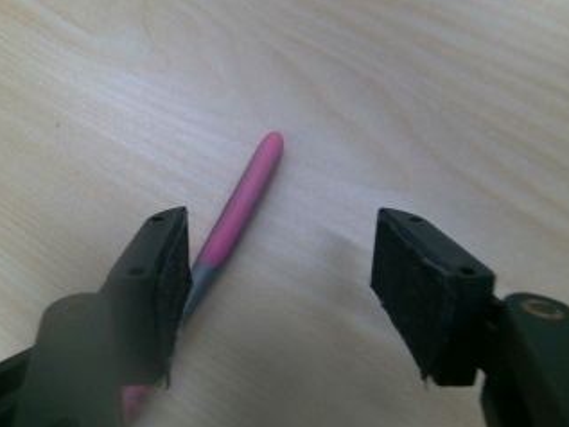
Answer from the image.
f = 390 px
**ok so the surface at (422, 383) and the surface at (176, 252), which one is further away from the camera in this shot**
surface at (422, 383)

**What distance is the surface at (379, 289) from the camera at? (in centimeters) Leave out the unit.**
10

**Estimate, in the real 3D scene, the distance from the table at (2, 113) to the pink toothbrush at (241, 209). (in centimeters) Leave out the unit.**
10

**closer one? the surface at (440, 296) / the table at (2, 113)**
surface at (440, 296)

**Taking depth into account, what's the distance between the surface at (388, 374) and the surface at (422, 383)? (in centimeters) Leave out the unit.**
1

**What is the depth value of the pink toothbrush at (241, 209)? (in centimeters) Leave out the unit.**
13

**Compute the depth of the surface at (388, 374) in camera coordinates. (in centimeters) Leave out the unit.**
13

**Estimate the distance between the camera and the surface at (88, 257). (in centimeters) Leave out the unit.**
13

